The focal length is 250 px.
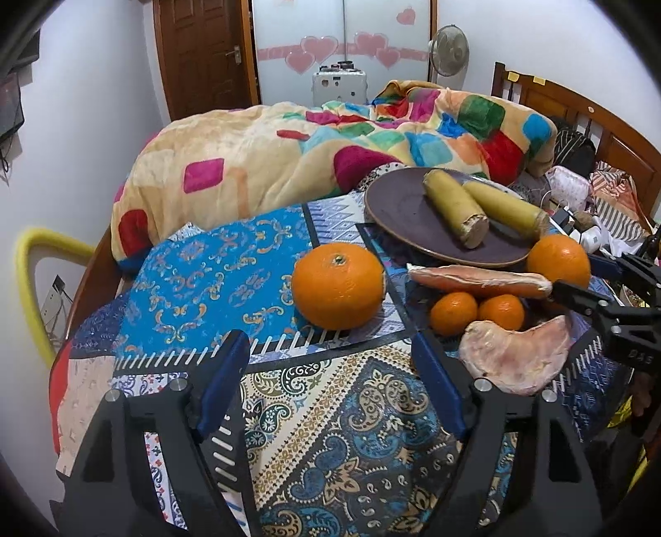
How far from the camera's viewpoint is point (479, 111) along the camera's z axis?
550mm

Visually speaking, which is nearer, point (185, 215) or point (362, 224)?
point (362, 224)

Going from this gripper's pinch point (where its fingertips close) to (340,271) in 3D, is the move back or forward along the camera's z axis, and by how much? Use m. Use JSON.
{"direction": "forward", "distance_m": 0.022}

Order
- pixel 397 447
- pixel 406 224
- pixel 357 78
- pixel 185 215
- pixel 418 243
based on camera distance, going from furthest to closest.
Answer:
1. pixel 357 78
2. pixel 185 215
3. pixel 406 224
4. pixel 418 243
5. pixel 397 447

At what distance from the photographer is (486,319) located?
0.141 metres

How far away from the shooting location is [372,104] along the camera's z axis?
0.978 m

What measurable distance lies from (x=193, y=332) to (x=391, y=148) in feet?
1.693

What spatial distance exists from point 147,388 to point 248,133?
0.659m

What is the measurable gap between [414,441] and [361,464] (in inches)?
1.26

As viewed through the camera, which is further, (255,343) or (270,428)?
(255,343)

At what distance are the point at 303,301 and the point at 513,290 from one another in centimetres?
14.2

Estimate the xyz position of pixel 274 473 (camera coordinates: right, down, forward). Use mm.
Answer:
(-31, 115, 104)

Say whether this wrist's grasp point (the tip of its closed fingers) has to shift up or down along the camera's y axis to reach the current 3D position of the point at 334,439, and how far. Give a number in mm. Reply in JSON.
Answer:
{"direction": "down", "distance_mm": 63}

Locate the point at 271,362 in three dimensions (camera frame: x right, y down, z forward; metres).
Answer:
(-0.040, 0.064, 0.157)

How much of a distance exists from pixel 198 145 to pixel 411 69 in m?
2.017

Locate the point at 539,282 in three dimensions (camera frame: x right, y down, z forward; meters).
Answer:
(0.142, 0.011, 0.130)

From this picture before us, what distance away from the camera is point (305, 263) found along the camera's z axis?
16.3 centimetres

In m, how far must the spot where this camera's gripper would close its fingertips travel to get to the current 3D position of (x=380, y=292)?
0.044

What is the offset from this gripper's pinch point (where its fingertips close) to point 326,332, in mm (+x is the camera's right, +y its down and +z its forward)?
(-3, 11, 42)

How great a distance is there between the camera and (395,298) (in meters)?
0.190

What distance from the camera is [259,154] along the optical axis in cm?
46.7

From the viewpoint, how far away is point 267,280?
0.212 meters

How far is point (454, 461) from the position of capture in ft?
0.324

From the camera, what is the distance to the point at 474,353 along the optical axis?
0.400 ft

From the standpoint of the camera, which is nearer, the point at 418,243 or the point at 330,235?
the point at 418,243

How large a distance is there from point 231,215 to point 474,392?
1.454 ft

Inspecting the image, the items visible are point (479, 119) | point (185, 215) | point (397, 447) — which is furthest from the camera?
point (479, 119)
